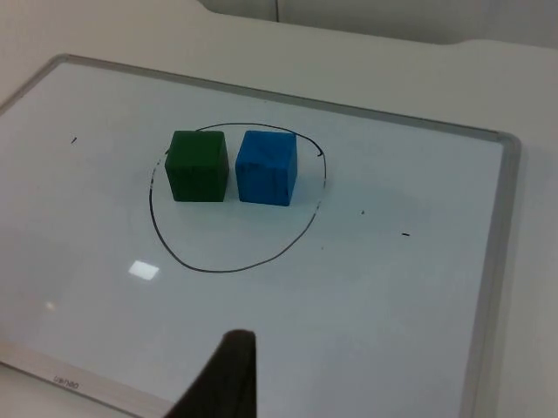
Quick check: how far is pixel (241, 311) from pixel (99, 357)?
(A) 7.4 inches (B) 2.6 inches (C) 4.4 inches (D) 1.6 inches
(C) 4.4 inches
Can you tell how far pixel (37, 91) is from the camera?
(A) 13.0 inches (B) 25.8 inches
(B) 25.8 inches
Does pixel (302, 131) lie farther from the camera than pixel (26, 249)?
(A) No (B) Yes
(B) Yes
